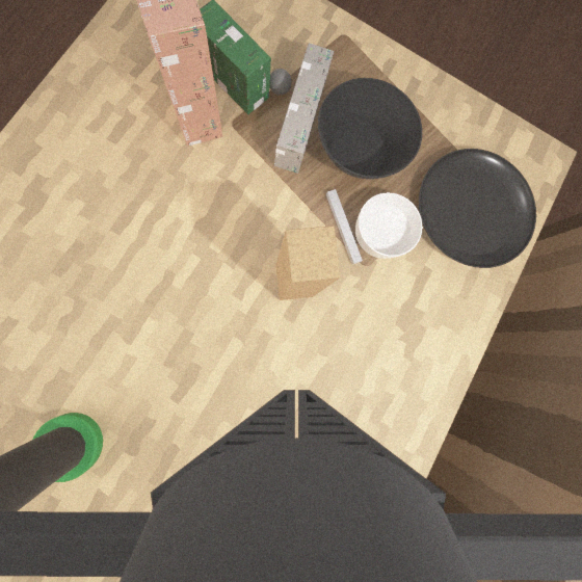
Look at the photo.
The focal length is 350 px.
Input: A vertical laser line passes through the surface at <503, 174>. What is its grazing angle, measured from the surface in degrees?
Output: 64°
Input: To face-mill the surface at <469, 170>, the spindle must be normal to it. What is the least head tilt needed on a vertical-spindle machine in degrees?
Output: 3°
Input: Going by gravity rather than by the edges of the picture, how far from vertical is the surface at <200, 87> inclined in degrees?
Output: 0°
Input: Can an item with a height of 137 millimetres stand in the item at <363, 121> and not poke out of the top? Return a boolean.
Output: false
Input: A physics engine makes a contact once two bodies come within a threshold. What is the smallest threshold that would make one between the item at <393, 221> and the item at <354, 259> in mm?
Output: 7 millimetres
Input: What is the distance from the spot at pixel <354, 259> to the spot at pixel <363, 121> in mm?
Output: 251 millimetres
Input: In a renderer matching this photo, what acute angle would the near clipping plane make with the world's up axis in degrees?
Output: 80°
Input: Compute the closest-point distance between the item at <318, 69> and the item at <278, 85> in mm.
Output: 11 millimetres
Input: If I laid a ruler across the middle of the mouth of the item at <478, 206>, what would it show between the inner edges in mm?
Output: 209 millimetres
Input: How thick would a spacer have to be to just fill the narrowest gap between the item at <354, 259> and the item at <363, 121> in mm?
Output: 30 millimetres
